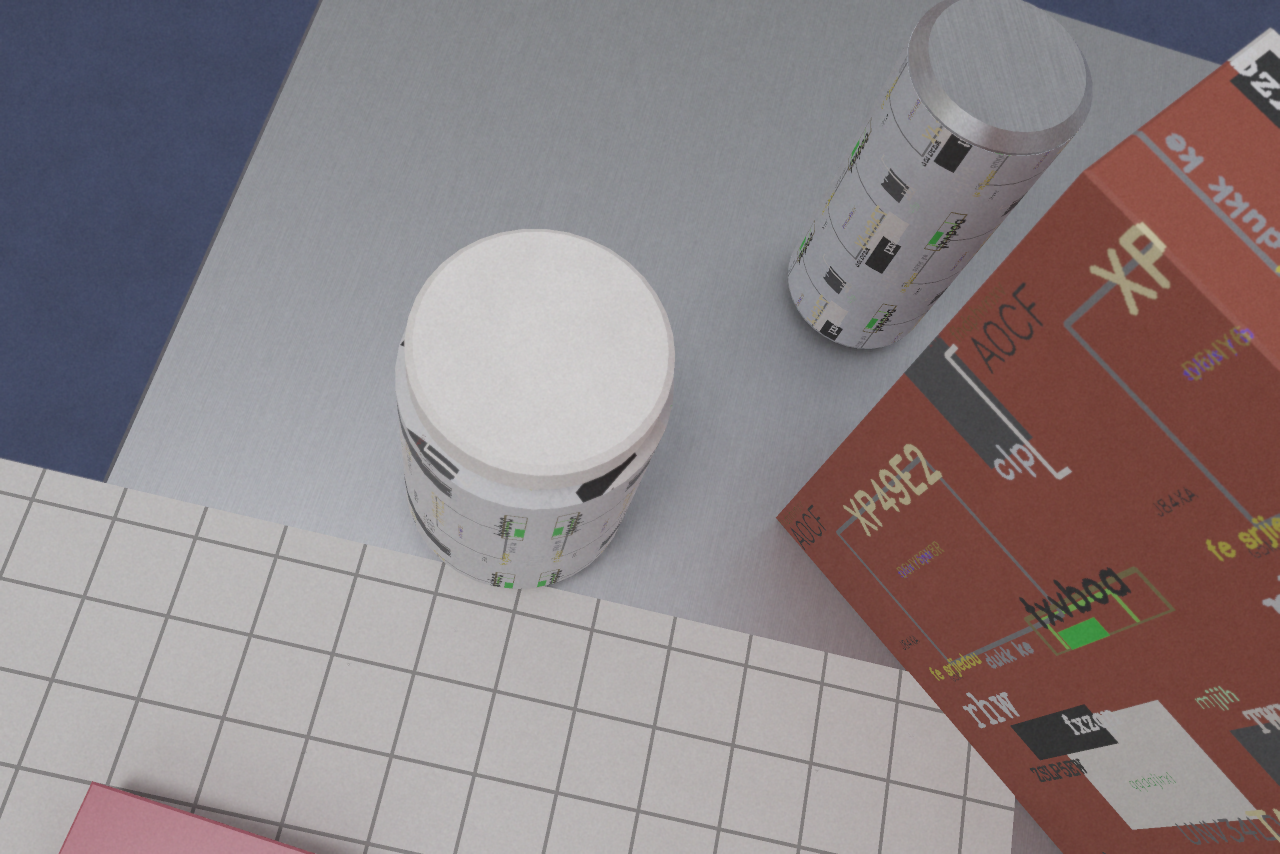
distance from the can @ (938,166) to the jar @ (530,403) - 13.5 cm
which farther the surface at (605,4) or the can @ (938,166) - the surface at (605,4)
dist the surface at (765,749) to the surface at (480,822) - 9.2 cm
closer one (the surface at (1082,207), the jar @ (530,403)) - the surface at (1082,207)
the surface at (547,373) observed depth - 29.5 cm
